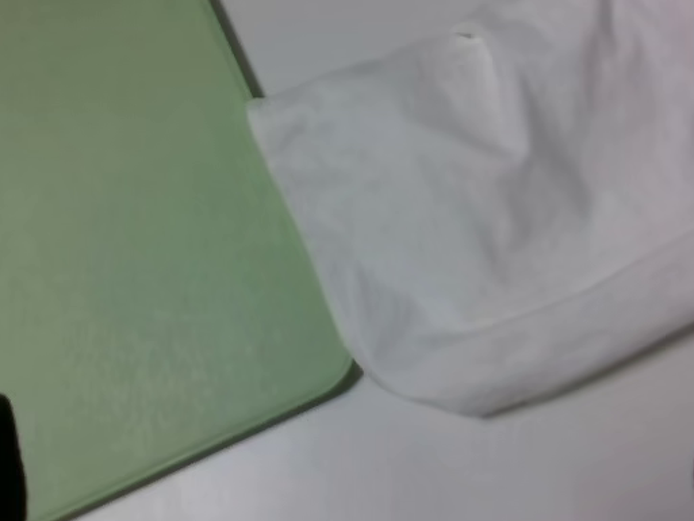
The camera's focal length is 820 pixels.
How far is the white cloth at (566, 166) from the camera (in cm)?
45.7
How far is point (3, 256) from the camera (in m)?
0.493
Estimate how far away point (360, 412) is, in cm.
44.3
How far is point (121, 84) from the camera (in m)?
0.511
